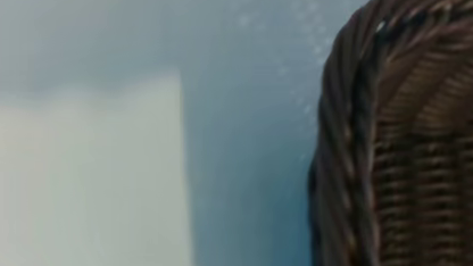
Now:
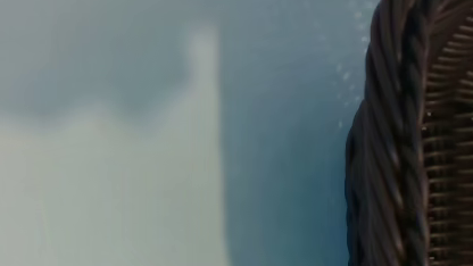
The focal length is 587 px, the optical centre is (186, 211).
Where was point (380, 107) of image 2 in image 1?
[332, 154]
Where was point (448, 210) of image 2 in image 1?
[408, 237]
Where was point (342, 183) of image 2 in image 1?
[307, 212]
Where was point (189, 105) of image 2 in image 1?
[157, 138]
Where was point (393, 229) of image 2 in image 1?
out of view
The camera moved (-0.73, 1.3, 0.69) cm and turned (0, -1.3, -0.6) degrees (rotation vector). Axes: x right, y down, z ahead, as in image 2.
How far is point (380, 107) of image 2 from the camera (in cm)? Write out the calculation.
Same point in image 1: (332, 154)
Lens distortion: small
With the camera's turn undone = (332, 154) rotated by (0, 1.3, 0.6) degrees = (347, 155)
Shift in y = 155 - 107 = 48 px
Pixels from centre = 155 - 211 = -56 px
Depth = (focal length * move down - pixels from centre * move ahead) / shift = (587 * 1.3 - (-56) * 0.69) / 48 = (763.1 - (-38.64)) / 48 = 801.74 / 48 = 16.7 cm
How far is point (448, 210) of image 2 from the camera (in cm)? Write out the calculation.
Same point in image 1: (408, 237)
Lens distortion: small
With the camera's turn undone = (408, 237) rotated by (0, 1.3, 0.6) degrees = (423, 240)
Shift in y = 240 - 210 = 30 px
Pixels from centre = 240 - 211 = 29 px
Depth = (focal length * move down - pixels from centre * move ahead) / shift = (587 * 1.3 - 29 * 0.69) / 30 = (763.1 - 20.01) / 30 = 743.09 / 30 = 24.8 cm
